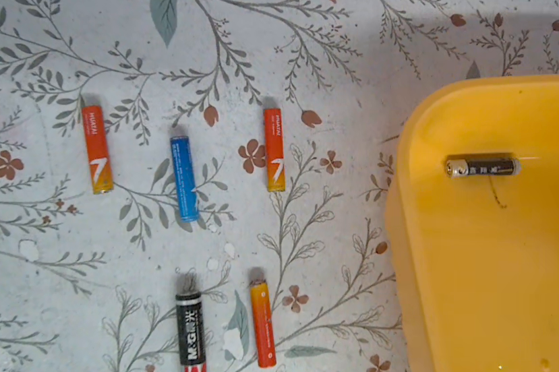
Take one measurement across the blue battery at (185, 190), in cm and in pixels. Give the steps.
Physical size ~ 4.3 cm
Edges: (179, 136), (189, 221)
Size in the image = sqrt((189 - 179)**2 + (221 - 136)**2) = 86 px
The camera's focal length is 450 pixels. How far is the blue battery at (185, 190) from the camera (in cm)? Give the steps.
Distance from the camera = focal length * physical size / size in the image = 450 * 4.3 / 86 = 22.5 cm
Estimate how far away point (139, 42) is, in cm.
24.8
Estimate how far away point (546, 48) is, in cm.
28.3
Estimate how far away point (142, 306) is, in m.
0.243
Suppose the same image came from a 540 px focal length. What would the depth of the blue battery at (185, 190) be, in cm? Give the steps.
Distance from the camera = focal length * physical size / size in the image = 540 * 4.3 / 86 = 27.0 cm
